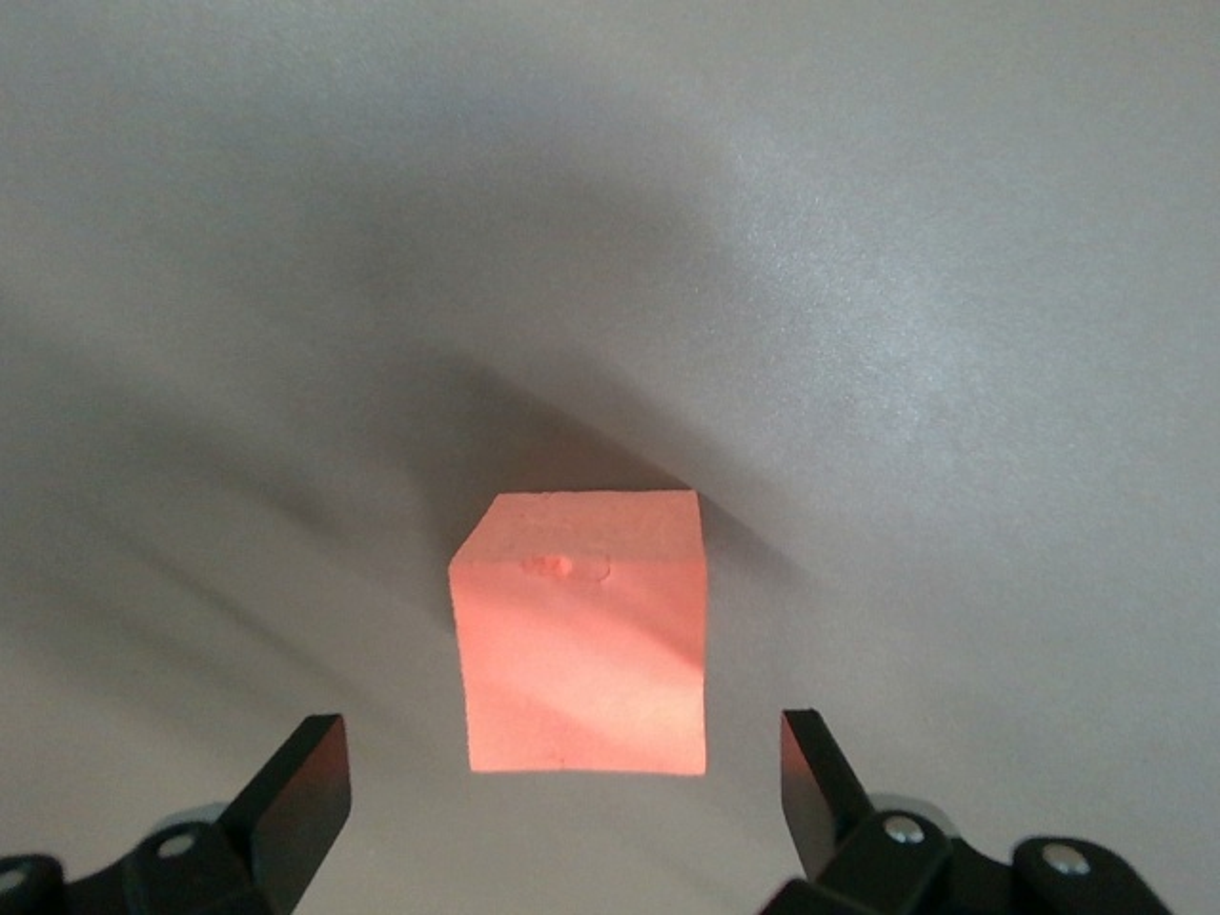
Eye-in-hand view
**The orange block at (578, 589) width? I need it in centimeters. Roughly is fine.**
6

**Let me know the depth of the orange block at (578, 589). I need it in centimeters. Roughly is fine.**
18

